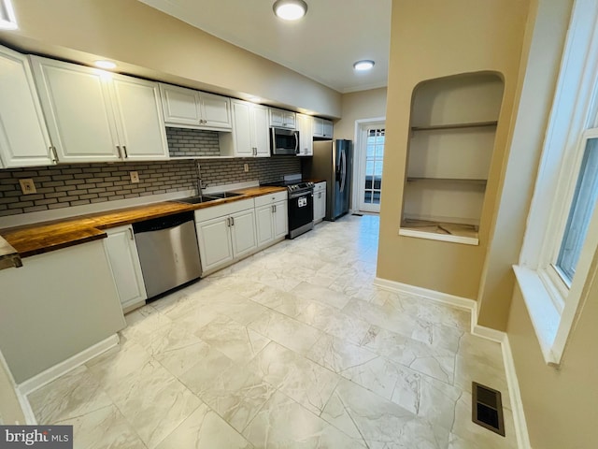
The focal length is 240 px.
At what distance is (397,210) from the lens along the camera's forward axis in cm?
241

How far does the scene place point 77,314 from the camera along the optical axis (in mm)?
1744

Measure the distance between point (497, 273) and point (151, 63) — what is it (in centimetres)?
335

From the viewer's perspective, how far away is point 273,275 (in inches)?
119

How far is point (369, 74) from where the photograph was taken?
4.32 meters

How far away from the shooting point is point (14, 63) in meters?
1.69

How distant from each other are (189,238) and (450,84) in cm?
301

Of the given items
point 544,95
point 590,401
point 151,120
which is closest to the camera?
point 590,401

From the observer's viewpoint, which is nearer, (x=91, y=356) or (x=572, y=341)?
(x=572, y=341)

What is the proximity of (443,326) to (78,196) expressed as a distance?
3522 millimetres

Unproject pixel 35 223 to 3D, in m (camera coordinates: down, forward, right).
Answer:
(-0.01, 2.11, -2.28)

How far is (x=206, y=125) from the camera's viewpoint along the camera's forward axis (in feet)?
9.75

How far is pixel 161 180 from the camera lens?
116 inches

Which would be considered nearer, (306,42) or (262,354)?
(262,354)

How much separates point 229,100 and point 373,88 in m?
3.27

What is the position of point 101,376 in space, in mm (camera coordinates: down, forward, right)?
(1040, 1670, -1354)

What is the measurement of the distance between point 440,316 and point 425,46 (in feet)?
7.52

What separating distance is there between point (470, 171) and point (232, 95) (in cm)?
291

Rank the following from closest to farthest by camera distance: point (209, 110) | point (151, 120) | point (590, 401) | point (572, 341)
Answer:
point (590, 401) < point (572, 341) < point (151, 120) < point (209, 110)

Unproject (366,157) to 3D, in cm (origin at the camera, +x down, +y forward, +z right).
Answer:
(-156, 570, 158)

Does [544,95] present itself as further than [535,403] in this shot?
Yes

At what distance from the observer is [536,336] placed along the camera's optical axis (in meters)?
1.21

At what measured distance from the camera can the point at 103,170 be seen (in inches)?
96.7
